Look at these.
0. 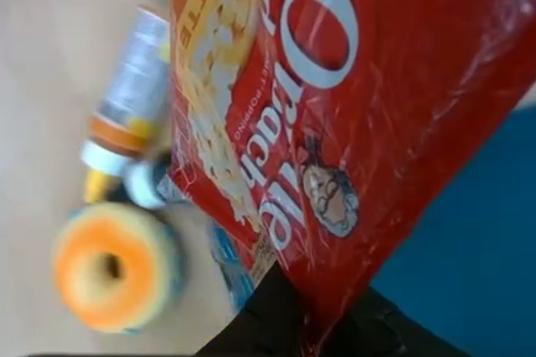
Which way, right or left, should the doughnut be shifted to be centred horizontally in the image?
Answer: right
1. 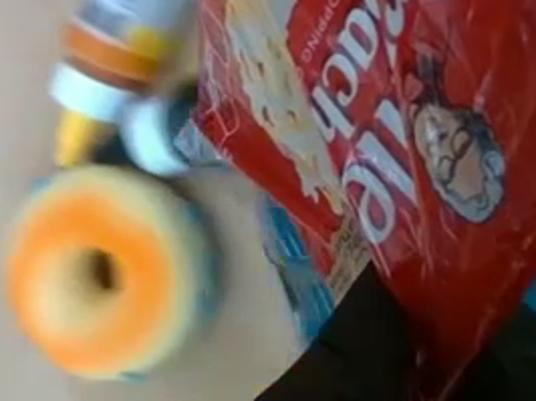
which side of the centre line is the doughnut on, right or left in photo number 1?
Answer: left
